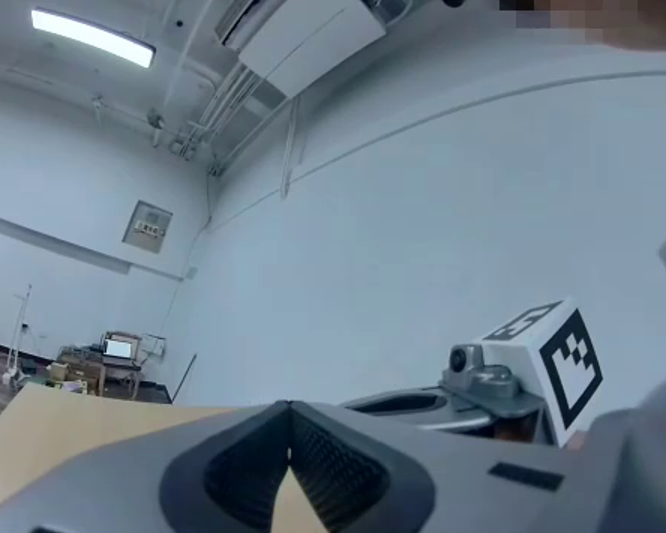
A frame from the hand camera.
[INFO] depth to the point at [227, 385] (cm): 120.1
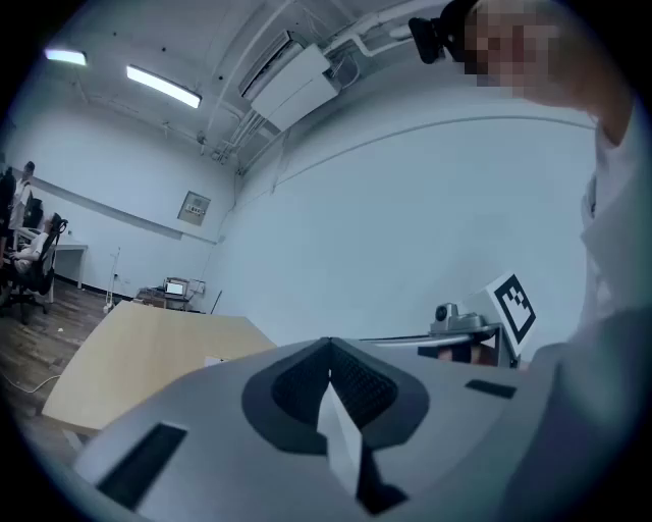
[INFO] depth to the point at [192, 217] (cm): 222.6
